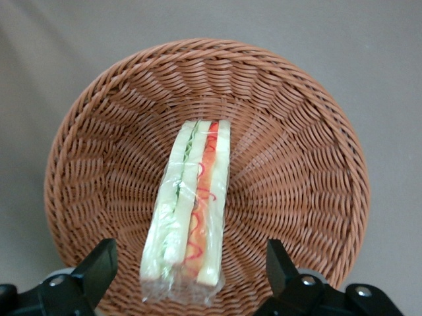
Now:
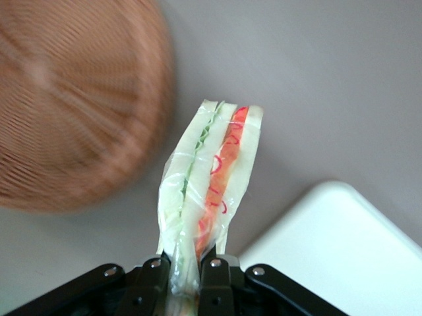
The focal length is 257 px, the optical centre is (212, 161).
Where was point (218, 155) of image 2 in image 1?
moved
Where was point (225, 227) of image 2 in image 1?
moved
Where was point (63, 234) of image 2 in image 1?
out of view
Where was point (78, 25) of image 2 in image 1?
[252, 157]
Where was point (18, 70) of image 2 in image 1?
hidden
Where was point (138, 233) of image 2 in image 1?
out of view
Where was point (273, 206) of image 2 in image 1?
out of view
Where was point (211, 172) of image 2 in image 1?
moved
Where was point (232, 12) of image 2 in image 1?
[399, 170]
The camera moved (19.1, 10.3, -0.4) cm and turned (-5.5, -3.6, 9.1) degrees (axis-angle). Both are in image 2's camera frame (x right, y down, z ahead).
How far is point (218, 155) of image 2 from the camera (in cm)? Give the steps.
Match in image 1: it moved, so can't triangulate
Depth by eye ≈ 15.2 cm
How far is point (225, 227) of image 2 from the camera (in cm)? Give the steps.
Match in image 1: it moved, so can't triangulate
Depth by eye ≈ 13.4 cm
